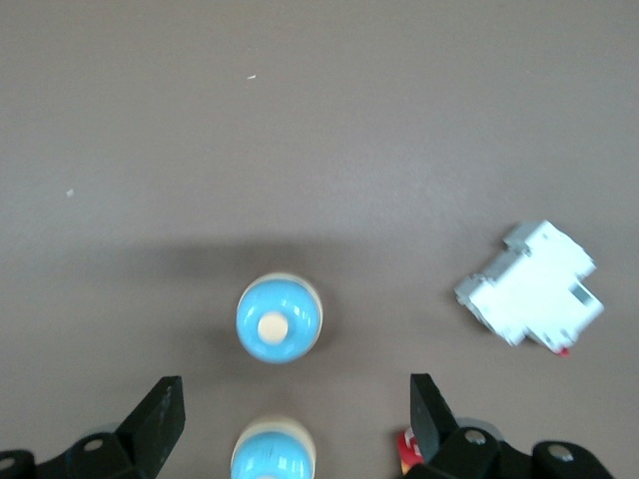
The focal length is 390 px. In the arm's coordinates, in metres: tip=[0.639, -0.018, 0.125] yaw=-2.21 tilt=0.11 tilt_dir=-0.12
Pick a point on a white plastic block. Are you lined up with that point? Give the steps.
White plastic block: at (531, 294)
Going straight down, the gripper lands at: (312, 326)
Gap right in the picture ≈ 0.141 m
Gap up in the picture ≈ 0.023 m
Picture right, in the arm's axes = (cos(yaw), sin(yaw)) = (cos(-2.21), sin(-2.21)) = (-0.597, -0.803)
Picture up, in the arm's axes = (-sin(yaw), cos(yaw)) = (0.803, -0.597)
Move = gap right × picture right + gap up × picture up = 0.141 × (-0.597, -0.803) + 0.023 × (0.803, -0.597) = (-0.066, -0.127) m
New position = tip + move = (0.639, -0.018) + (-0.066, -0.127) = (0.573, -0.145) m
Distance to move = √((-0.066)² + (-0.127)²) = 0.143 m
Lined up (within 0.02 m)? 0.143 ≥ 0.02, so no
